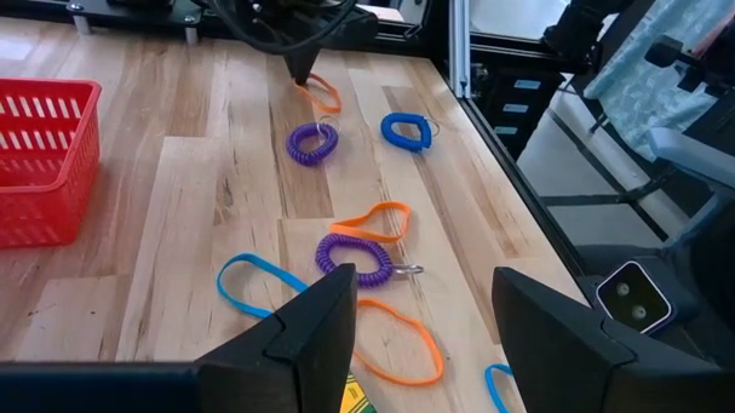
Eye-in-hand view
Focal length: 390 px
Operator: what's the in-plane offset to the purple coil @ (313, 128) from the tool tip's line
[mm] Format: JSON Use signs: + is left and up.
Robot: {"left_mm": 85, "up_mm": 10}
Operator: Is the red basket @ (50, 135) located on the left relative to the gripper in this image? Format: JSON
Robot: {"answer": true}
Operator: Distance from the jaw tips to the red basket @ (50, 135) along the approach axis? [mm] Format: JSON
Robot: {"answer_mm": 188}
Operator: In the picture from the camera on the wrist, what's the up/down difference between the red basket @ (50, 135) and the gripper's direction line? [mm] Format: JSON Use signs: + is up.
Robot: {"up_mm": 18}
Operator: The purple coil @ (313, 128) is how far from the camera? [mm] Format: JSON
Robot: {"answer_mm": 374}
